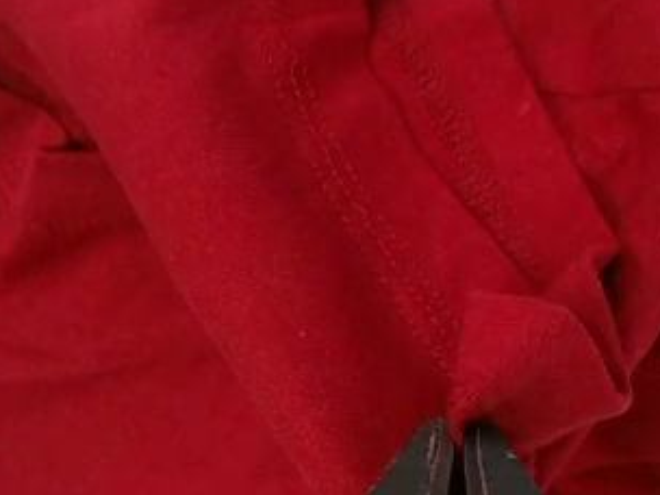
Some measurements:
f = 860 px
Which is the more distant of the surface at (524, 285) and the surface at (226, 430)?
surface at (226, 430)
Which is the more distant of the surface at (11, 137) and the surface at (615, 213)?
surface at (11, 137)
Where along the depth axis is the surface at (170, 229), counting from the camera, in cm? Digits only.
19.8
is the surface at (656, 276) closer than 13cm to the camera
No
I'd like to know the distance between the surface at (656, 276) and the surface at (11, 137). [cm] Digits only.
17.6
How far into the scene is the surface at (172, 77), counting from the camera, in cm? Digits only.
19.4
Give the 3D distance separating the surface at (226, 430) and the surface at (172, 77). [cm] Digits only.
9.5
